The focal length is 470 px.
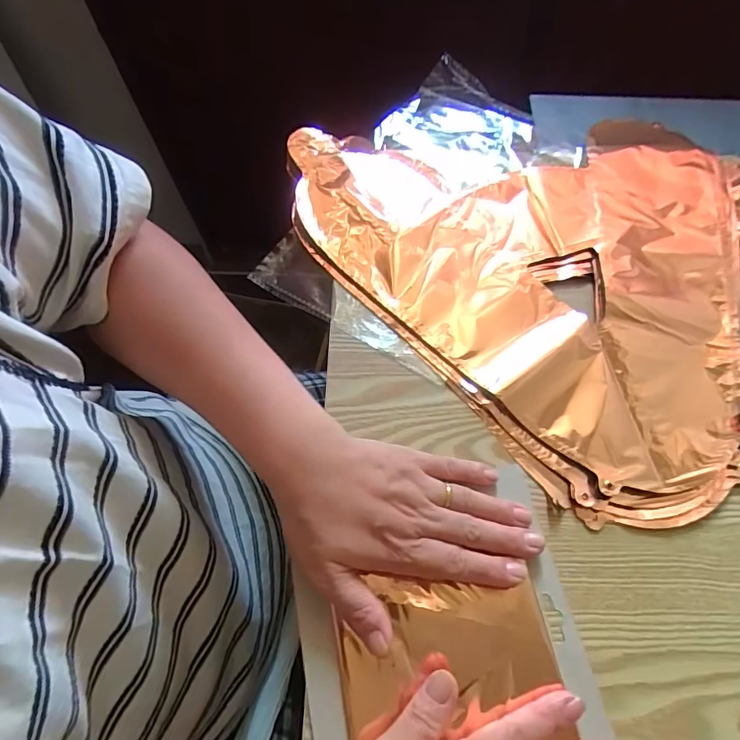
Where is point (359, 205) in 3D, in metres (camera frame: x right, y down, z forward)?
(-0.009, -0.147, 0.420)

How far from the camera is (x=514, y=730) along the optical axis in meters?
0.25

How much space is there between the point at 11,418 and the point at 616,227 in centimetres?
45.5

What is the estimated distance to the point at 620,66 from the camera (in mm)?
837

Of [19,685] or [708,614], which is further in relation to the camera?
[708,614]

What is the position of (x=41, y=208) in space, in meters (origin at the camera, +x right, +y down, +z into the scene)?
(-0.167, -0.083, 0.247)

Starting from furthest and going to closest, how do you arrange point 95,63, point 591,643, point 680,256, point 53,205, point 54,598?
1. point 95,63
2. point 680,256
3. point 591,643
4. point 53,205
5. point 54,598

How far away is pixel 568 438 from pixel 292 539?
7.88 inches

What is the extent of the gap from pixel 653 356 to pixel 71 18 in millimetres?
1045

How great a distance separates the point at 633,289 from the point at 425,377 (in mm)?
191

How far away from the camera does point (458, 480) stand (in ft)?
1.03

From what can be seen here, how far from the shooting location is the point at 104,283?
27.8cm

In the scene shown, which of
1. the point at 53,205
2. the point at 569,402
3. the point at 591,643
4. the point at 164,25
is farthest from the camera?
the point at 164,25

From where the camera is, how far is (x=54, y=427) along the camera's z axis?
223 millimetres

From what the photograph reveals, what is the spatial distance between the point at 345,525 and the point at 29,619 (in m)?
0.15

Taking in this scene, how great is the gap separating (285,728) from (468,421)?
35.1cm

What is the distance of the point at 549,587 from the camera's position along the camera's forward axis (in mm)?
298

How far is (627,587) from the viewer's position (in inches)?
11.77

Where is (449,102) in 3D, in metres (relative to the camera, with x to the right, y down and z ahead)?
(0.084, -0.280, 0.487)

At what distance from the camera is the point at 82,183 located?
0.849 feet

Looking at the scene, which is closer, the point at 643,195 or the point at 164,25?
the point at 643,195

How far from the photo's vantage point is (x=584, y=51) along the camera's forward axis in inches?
32.07
